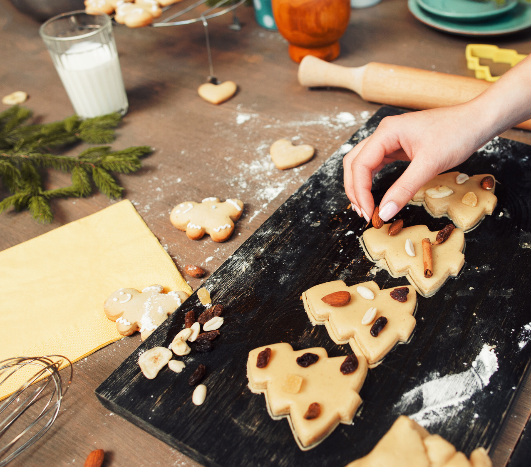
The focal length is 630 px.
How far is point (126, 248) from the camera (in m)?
0.58
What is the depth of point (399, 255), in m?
0.52
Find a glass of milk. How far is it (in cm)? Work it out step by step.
Pixel: (87, 62)
Edge pixels: (65, 13), (108, 113)
Apparent size = √((108 - 65)² + (113 - 13)²) = 109 px
Real size ≈ 12.1 cm
Depth = focal length · real size / apparent size = 630 · 12.1 / 109 = 69.9 cm
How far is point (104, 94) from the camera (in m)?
0.72
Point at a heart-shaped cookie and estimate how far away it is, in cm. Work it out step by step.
Pixel: (290, 154)
Edge pixels: (269, 153), (313, 154)
Apparent size = √((313 - 269)² + (154 - 153)²) = 44 px
Real size ≈ 4.5 cm
Depth = focal length · real size / apparent size = 630 · 4.5 / 44 = 64.4 cm
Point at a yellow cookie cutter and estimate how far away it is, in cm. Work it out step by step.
Pixel: (491, 55)
Edge pixels: (466, 60), (527, 55)
Apparent size = √((527 - 466)² + (60 - 55)²) = 61 px
Real size ≈ 7.2 cm
Depth = focal length · real size / apparent size = 630 · 7.2 / 61 = 74.4 cm
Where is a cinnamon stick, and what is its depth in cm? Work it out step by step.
Pixel: (427, 257)
Edge pixels: (425, 238), (429, 276)
Apparent size = √((429 - 425)² + (276 - 238)²) = 38 px
Real size ≈ 3.1 cm
Depth = focal length · real size / apparent size = 630 · 3.1 / 38 = 51.4 cm
